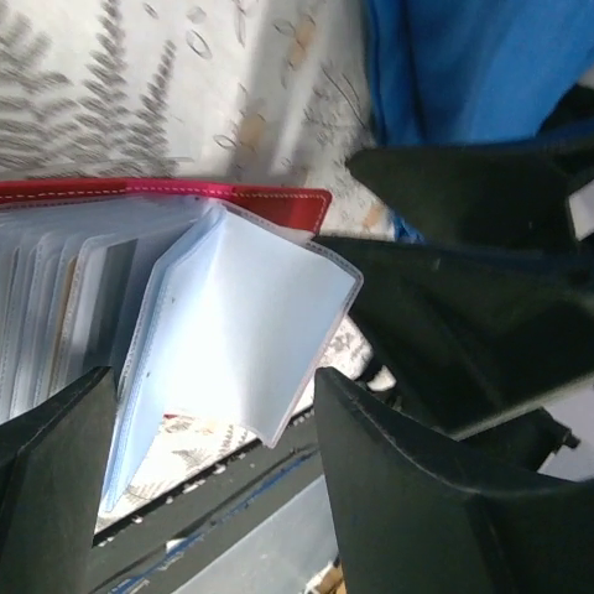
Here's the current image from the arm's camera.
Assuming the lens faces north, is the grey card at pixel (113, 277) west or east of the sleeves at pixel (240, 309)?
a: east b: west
b
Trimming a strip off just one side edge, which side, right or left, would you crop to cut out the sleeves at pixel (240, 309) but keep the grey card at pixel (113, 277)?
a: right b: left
a
